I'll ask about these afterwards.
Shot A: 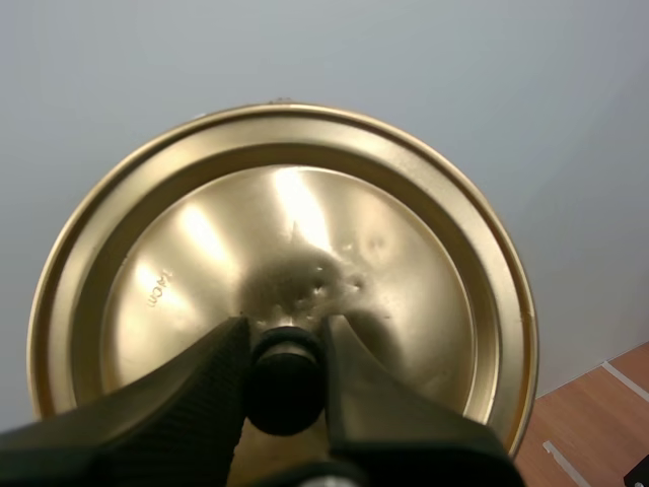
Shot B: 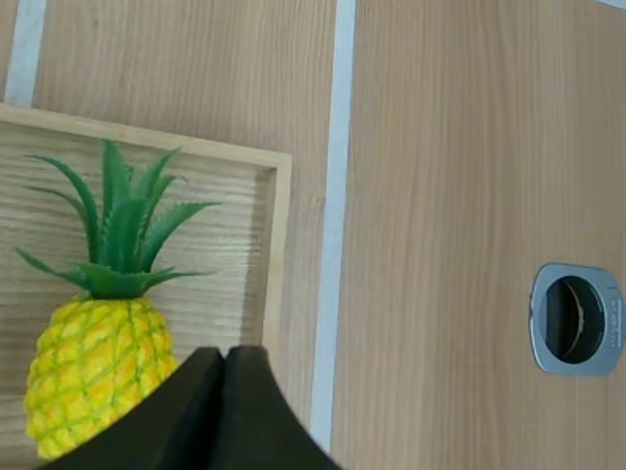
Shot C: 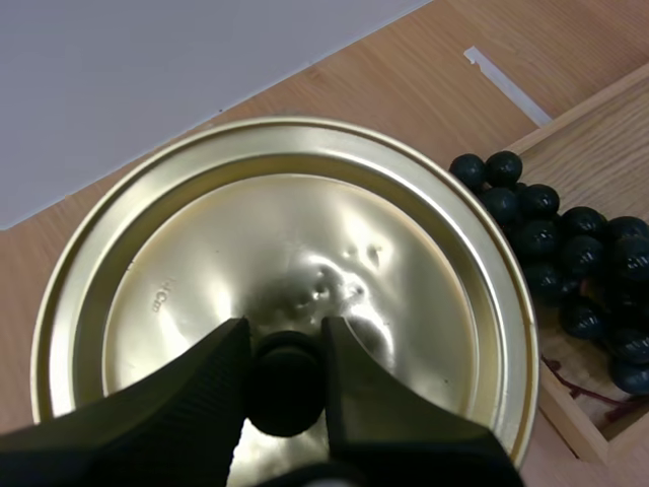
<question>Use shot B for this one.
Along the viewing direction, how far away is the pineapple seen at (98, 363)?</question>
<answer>Around 225 mm.</answer>
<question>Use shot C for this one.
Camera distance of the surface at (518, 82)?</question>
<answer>Estimated at 294 mm.</answer>
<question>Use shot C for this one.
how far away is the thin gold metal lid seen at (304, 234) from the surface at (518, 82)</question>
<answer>It's about 238 mm.</answer>
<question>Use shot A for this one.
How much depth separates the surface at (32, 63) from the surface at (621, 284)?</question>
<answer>315 mm behind.</answer>
